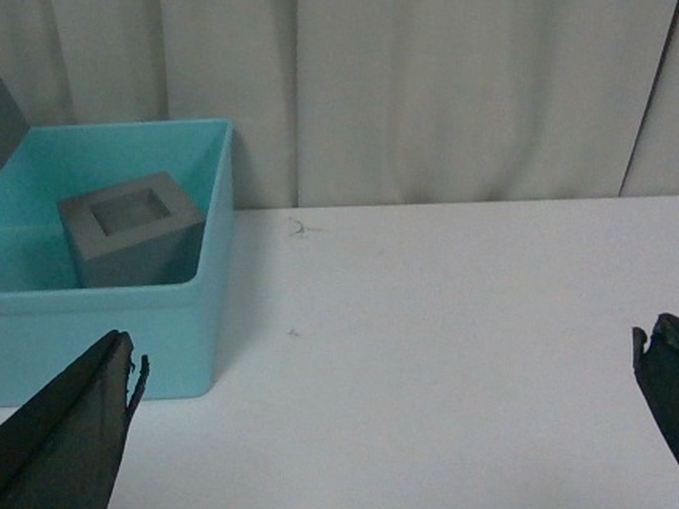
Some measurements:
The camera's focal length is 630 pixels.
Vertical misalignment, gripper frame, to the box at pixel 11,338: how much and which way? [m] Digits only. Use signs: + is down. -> +0.199
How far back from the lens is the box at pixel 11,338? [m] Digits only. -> 0.384
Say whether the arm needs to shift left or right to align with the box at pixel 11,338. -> left
